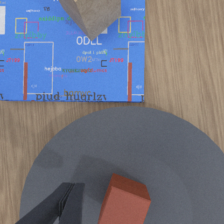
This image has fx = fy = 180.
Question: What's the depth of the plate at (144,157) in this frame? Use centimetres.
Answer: The plate at (144,157) lies at roughly 19.3 centimetres from the camera.

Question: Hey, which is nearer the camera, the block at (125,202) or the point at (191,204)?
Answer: Between the block at (125,202) and the point at (191,204), the lens is nearest to the block at (125,202).

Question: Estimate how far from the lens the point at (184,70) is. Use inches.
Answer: Looking through the camera, the point at (184,70) is about 7.7 inches away.

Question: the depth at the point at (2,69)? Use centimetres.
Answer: In camera coordinates, the point at (2,69) has a depth of 18.9 centimetres.

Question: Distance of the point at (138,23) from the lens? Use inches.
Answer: The z-distance from the camera to the point at (138,23) is 7.2 inches.

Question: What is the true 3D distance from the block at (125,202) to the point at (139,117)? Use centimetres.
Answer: Taking depth into account, the block at (125,202) and the point at (139,117) are 8.1 centimetres apart.

